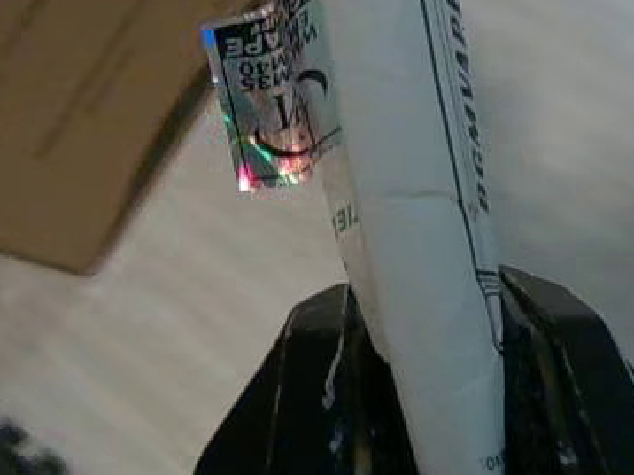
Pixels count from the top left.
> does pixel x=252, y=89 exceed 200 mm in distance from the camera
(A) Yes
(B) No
B
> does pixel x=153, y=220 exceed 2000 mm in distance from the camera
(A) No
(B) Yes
A
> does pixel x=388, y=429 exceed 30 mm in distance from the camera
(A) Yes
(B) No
A
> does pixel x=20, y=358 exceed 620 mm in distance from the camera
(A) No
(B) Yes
B
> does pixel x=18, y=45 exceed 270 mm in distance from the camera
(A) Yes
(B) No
A
